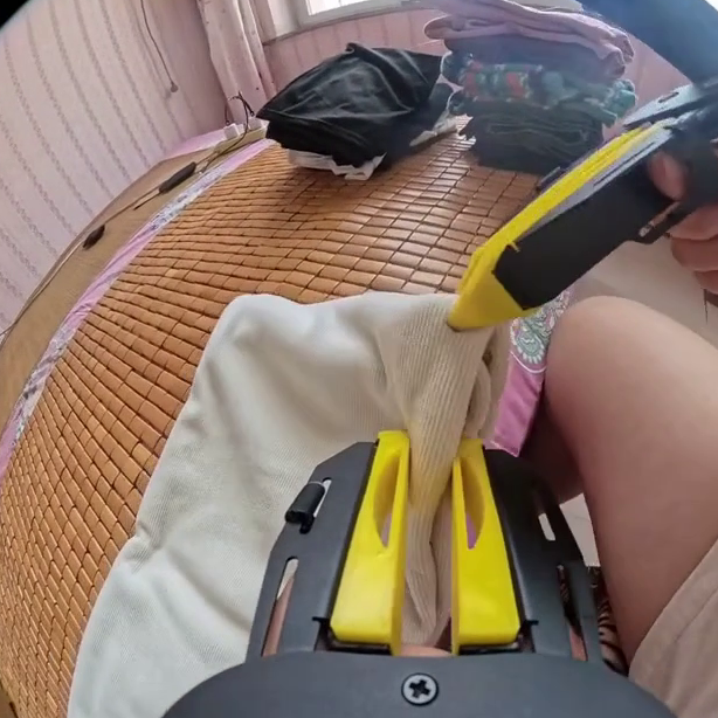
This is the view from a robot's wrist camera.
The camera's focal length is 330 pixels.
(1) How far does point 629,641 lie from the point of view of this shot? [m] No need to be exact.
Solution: About 0.12m.
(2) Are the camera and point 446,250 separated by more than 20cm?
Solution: Yes.
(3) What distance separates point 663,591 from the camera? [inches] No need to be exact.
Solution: 4in.
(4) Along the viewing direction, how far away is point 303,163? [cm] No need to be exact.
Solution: Somewhere near 69cm.
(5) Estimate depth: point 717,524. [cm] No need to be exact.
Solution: The depth is 10cm.
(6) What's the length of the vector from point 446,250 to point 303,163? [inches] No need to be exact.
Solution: Around 18in.
